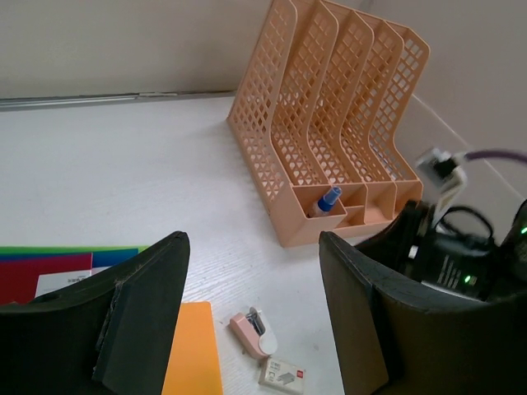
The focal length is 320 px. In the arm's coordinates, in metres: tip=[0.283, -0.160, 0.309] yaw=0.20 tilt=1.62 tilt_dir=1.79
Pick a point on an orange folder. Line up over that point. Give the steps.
Orange folder: pixel (193, 370)
Spot straight below the gripper: (166, 383)
Error right in the picture ≈ 0.022 m
Error up in the picture ≈ 0.008 m
Picture right, in the arm's axes = (cos(yaw), sin(yaw)) = (cos(0.20), sin(0.20)) = (0.980, 0.199)
Picture up, in the arm's axes = (-sin(yaw), cos(yaw)) = (-0.199, 0.980)
Move = error right * picture right + error up * picture up = 0.022 * (0.980, 0.199) + 0.008 * (-0.199, 0.980) = (0.020, 0.012) m
New position = tip + move = (0.283, -0.160) + (0.020, 0.012) = (0.303, -0.148) m
Distance to move = sqrt(0.020^2 + 0.012^2) = 0.023 m
Lined up before the move (within 0.02 m)? 0.023 >= 0.02, so no
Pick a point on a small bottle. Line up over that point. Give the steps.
Small bottle: pixel (321, 209)
Spot straight below the gripper: (166, 383)
Error right in the picture ≈ 0.175 m
Error up in the picture ≈ 0.235 m
Picture right, in the arm's axes = (cos(yaw), sin(yaw)) = (cos(0.20), sin(0.20)) = (0.980, 0.199)
Picture up, in the arm's axes = (-sin(yaw), cos(yaw)) = (-0.199, 0.980)
Move = error right * picture right + error up * picture up = 0.175 * (0.980, 0.199) + 0.235 * (-0.199, 0.980) = (0.125, 0.265) m
New position = tip + move = (0.283, -0.160) + (0.125, 0.265) = (0.408, 0.105) m
Distance to move = sqrt(0.125^2 + 0.265^2) = 0.293 m
Lined up before the move (within 0.02 m)? 0.293 >= 0.02, so no
